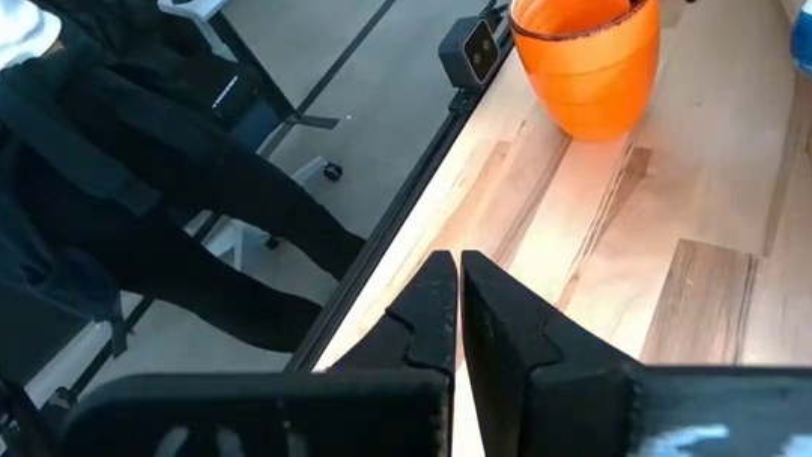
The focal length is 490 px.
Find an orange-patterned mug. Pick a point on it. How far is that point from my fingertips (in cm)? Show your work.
Where the fingertips would meet: at (460, 271), depth ≈ 10.9 cm
Orange-patterned mug: at (587, 35), depth ≈ 27.0 cm
Forward = object depth - fingertip depth = 27.0 - 10.9 = 16.1 cm
Right of the fingertips ≈ 8.6 cm
Down from the fingertips ≈ -10.3 cm
Total distance = √(forward² + right² + down²) = √(16.1² + 8.6² + (-10.3)²) = 21.0 cm
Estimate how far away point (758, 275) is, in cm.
25.4
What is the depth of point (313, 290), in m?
1.477
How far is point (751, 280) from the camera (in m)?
0.254
